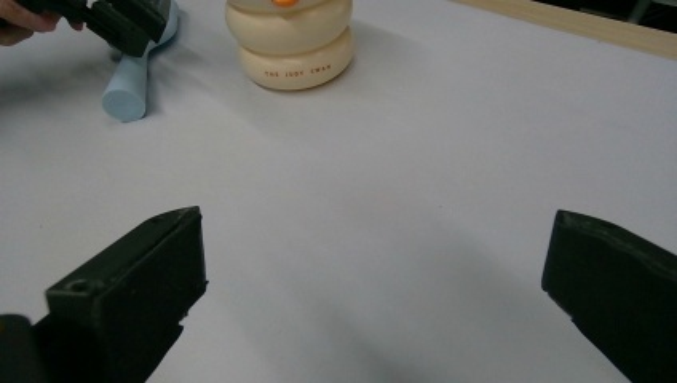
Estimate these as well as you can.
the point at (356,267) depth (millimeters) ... 188
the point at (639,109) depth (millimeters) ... 245
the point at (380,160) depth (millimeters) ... 236
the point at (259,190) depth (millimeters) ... 229
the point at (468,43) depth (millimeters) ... 320
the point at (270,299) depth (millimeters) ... 181
